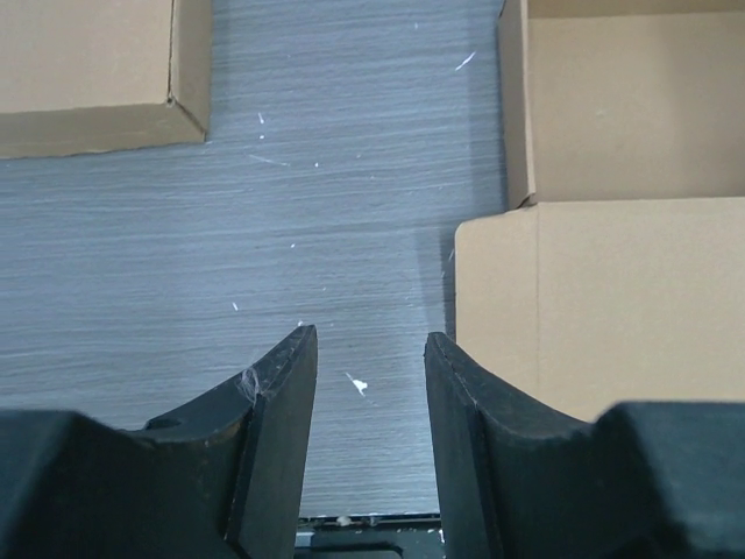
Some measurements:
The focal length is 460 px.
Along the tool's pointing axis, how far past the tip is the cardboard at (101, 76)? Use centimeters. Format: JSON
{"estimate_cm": 26}
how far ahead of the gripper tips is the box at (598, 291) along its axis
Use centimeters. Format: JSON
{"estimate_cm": 10}
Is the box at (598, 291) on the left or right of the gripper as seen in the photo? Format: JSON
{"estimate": "right"}
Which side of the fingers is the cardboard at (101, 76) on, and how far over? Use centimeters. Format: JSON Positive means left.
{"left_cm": 20}
